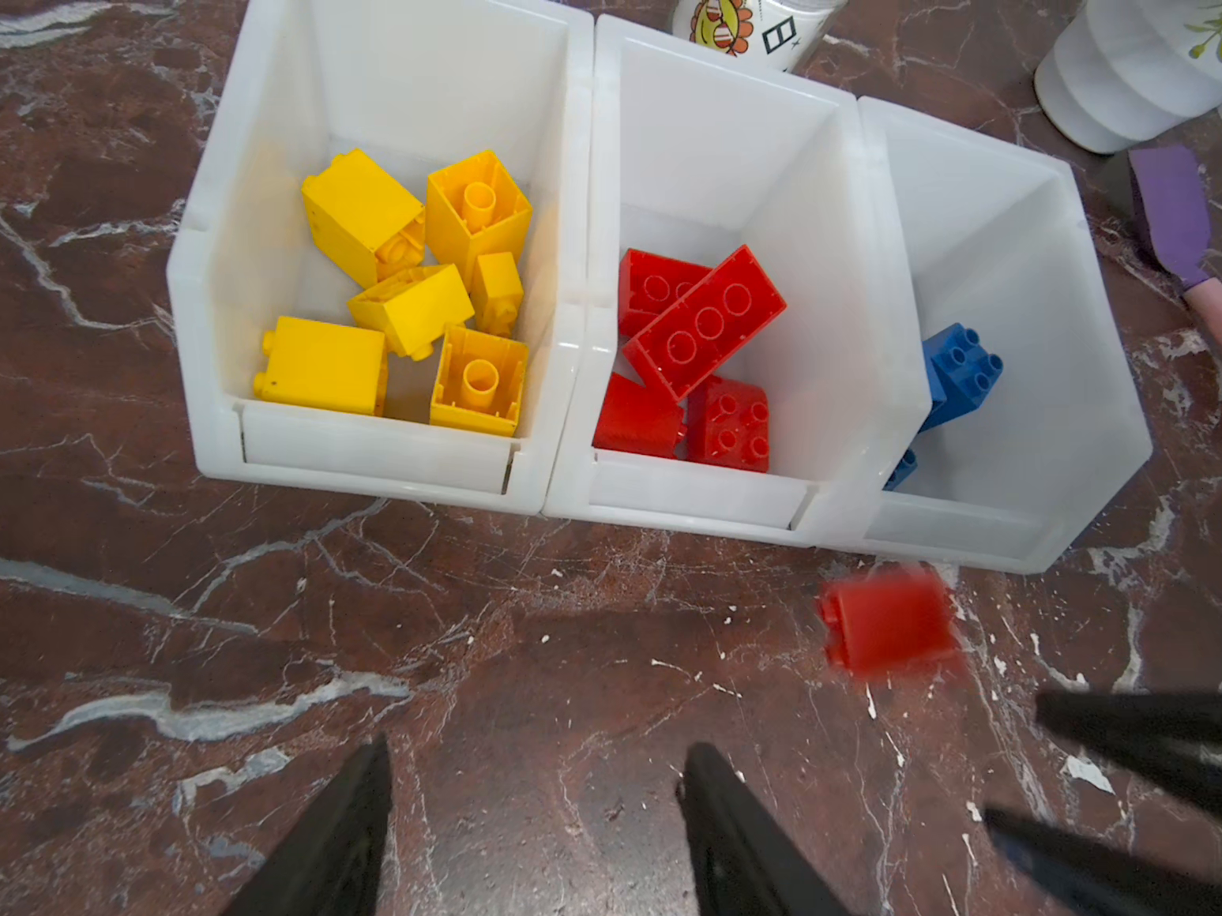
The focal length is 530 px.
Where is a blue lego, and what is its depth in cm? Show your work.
Location: (962, 366)
Endpoints: (960, 415), (963, 327)
Span in the image = sqrt((963 - 960)^2 + (415 - 327)^2) = 88 px
Actual span: about 4.0 cm
Depth = focal length * actual span / span in the image = 530 * 4.0 / 88 = 24.1 cm
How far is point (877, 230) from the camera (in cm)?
21.4
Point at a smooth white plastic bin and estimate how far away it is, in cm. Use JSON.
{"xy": [425, 84], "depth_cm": 23.0}
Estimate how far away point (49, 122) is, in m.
0.23
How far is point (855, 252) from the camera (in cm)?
21.0
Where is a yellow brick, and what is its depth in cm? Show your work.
Location: (325, 369)
Endpoints: (268, 357), (387, 376)
Span in the image = sqrt((387 - 268)^2 + (376 - 357)^2) = 121 px
Actual span: about 4.2 cm
Depth = focal length * actual span / span in the image = 530 * 4.2 / 121 = 18.4 cm
